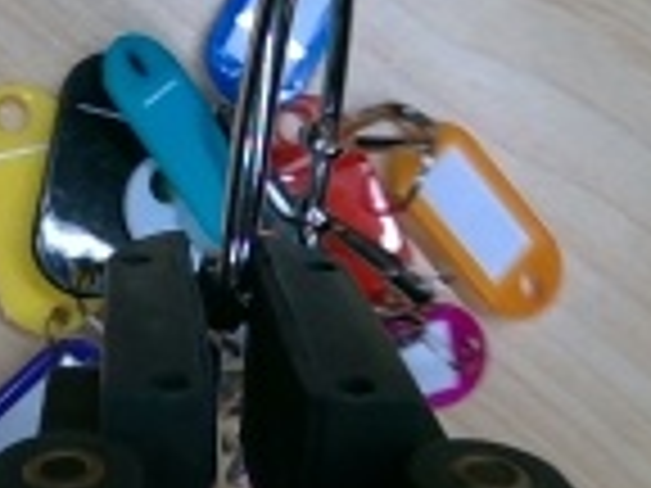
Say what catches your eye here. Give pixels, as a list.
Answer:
- large silver metal key ring (291, 61)

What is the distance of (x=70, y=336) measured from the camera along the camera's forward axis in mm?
183

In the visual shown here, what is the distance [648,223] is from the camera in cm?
23.4

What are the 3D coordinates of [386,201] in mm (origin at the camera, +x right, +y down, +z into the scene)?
(11, -8, 197)

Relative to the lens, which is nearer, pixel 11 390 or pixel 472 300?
pixel 11 390

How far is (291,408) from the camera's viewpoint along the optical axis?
86 millimetres

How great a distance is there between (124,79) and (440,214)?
0.073 m

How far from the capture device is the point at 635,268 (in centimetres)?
23.4

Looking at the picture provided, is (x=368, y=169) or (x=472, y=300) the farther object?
(x=472, y=300)

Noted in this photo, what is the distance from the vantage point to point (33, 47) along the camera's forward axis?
0.595ft

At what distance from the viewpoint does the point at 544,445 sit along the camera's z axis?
227mm

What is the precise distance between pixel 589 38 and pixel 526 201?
38mm

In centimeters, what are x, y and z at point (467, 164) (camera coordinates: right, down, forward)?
(2.8, -1.6, 21.4)

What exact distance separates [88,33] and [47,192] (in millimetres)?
33

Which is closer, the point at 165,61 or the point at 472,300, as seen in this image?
the point at 165,61

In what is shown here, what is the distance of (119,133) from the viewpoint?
7.00 inches

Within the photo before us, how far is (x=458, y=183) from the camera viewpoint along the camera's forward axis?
0.213 metres
